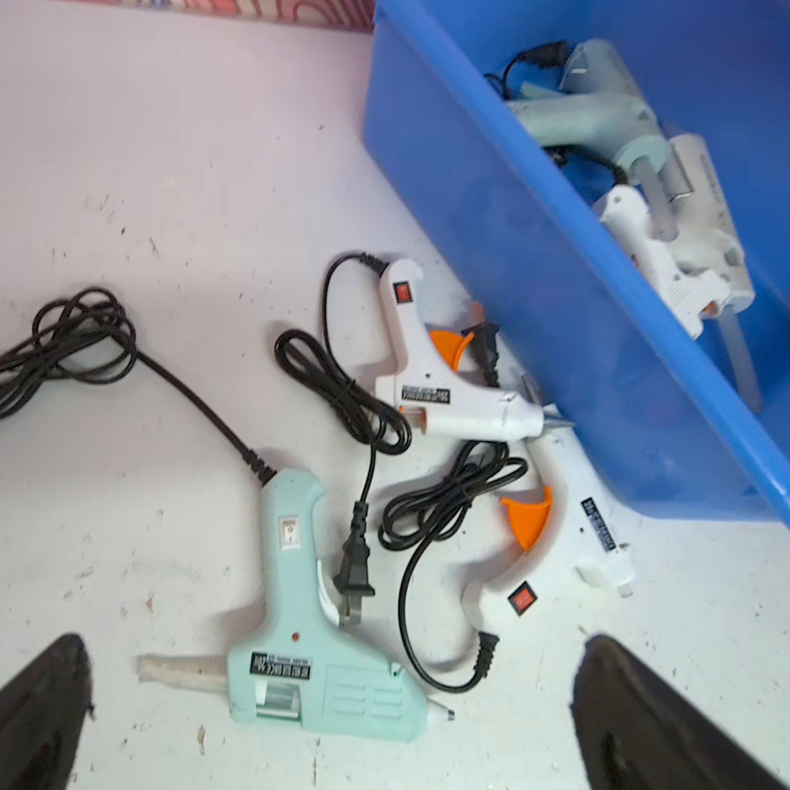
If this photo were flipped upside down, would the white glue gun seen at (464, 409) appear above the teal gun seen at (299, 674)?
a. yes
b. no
b
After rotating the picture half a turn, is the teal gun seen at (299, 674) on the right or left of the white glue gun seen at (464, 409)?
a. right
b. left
a
